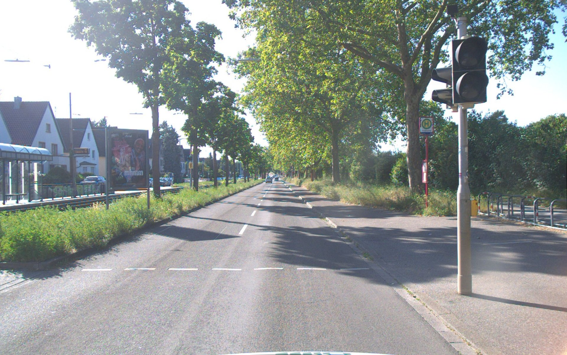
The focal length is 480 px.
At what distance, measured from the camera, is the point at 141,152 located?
1625 centimetres

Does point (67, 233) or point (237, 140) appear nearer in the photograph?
point (67, 233)

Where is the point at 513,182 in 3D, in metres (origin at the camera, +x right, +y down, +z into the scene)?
(10.03, 0.32, 21.21)

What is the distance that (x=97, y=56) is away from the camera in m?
19.2

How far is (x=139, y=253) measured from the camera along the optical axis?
956 cm

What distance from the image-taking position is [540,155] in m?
20.7

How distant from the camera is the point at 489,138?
76.9 ft

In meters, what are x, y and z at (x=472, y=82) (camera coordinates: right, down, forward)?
(2.25, -1.06, 5.79)

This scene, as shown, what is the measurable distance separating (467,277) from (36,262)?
6641mm

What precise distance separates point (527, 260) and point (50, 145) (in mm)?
67079

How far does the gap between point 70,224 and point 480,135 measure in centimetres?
2119

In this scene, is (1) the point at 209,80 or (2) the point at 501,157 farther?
(1) the point at 209,80

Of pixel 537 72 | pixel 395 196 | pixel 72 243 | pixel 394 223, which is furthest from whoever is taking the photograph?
pixel 395 196

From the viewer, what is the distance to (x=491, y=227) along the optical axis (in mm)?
11996

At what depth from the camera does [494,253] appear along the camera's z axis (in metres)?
8.62

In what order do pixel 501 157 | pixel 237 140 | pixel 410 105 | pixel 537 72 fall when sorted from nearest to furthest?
pixel 537 72
pixel 410 105
pixel 501 157
pixel 237 140

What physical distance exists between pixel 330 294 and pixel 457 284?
1.75 meters

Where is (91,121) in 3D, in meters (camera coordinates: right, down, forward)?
(-32.21, -8.24, 78.23)

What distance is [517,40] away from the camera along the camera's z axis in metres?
4.94

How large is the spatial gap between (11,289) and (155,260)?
249 centimetres

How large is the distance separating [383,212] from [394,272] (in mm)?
10414

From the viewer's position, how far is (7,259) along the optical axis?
7924 mm
